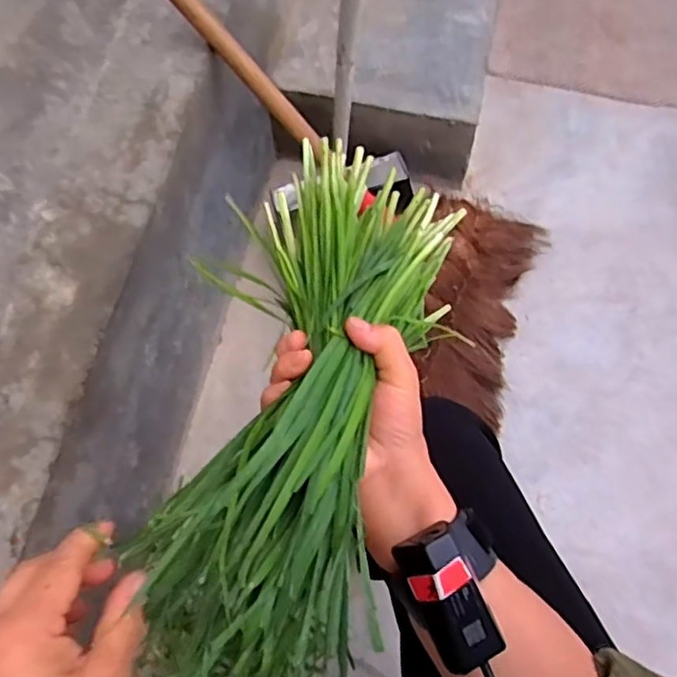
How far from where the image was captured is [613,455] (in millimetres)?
862

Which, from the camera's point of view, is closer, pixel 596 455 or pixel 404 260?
pixel 404 260

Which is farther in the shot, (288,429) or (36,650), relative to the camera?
(288,429)

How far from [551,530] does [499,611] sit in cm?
52.2

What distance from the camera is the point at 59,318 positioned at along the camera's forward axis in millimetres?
573

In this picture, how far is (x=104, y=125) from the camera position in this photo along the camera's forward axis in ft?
2.180

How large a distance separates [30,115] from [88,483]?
384 millimetres

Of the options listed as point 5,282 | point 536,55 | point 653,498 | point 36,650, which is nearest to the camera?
point 36,650

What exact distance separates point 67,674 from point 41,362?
1.229ft

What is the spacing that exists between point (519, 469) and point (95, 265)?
0.602 m

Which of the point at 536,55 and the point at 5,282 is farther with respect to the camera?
the point at 536,55

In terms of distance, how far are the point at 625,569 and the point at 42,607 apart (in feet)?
2.525

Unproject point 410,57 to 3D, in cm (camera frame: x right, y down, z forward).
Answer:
(10.7, -41.2, 95.6)

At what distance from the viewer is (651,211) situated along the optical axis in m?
1.043

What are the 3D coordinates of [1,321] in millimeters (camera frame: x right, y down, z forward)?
(-306, -14, 574)

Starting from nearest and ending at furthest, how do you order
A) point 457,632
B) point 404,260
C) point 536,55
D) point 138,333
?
point 457,632, point 404,260, point 138,333, point 536,55

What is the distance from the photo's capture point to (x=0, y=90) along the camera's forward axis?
0.684 meters

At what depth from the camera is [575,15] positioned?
1198 millimetres

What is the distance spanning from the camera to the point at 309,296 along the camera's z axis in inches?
14.89

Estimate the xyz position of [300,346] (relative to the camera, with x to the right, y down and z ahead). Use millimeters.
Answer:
(-22, 5, 364)

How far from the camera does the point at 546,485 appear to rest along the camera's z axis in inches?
33.37

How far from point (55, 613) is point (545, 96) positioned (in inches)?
43.91

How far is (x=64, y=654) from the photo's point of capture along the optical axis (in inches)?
9.41
